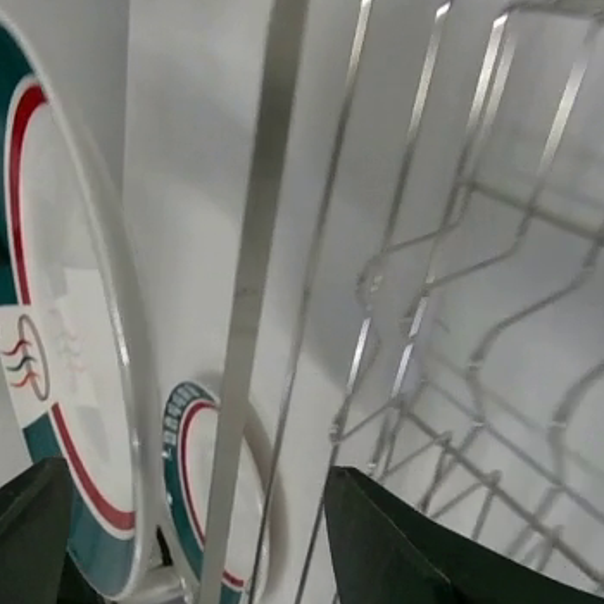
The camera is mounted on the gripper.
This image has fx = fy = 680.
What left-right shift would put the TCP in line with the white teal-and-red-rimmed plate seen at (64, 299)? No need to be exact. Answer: 55 mm to the left
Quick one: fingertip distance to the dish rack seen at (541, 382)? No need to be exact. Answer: 194 mm
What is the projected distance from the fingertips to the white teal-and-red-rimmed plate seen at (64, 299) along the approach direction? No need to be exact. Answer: 132 mm
